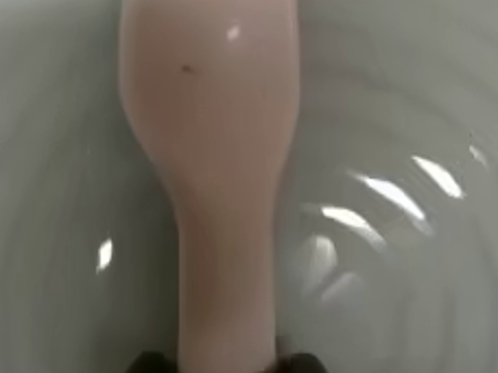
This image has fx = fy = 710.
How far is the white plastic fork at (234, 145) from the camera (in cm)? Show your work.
Real span ≈ 2.1 cm
Endpoints: (140, 145), (289, 145)
Apparent span = 289 − 140 = 149 px
Distance = focal length × real span ÷ apparent span = 710 × 2.1 ÷ 149 = 10.0 cm
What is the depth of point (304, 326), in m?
0.107
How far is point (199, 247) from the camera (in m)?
0.098
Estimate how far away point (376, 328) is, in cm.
10.7
